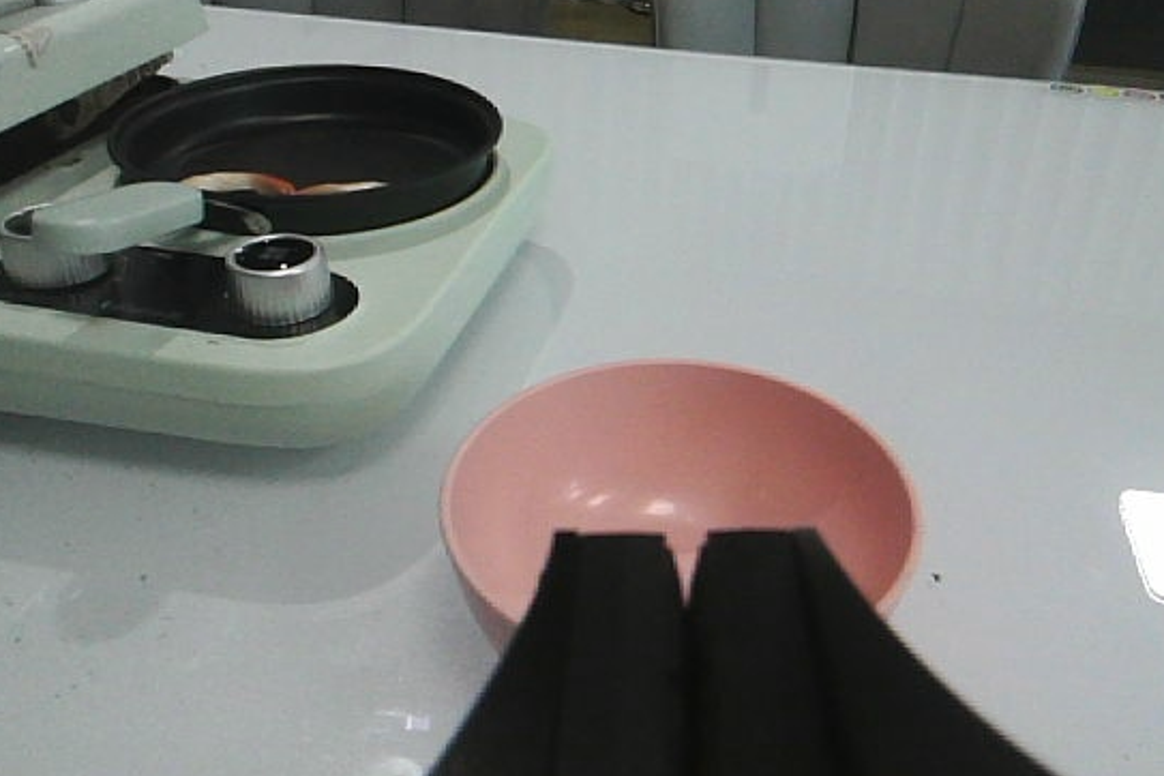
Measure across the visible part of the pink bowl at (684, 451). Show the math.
Actual size ~ 13.5 cm
Edges: (443, 514), (904, 473)
Size in pixels = sqrt((904 - 443)**2 + (514 - 473)**2) = 463 px
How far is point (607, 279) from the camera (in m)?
0.53
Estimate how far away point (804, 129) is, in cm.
74.3
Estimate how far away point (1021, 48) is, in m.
1.21
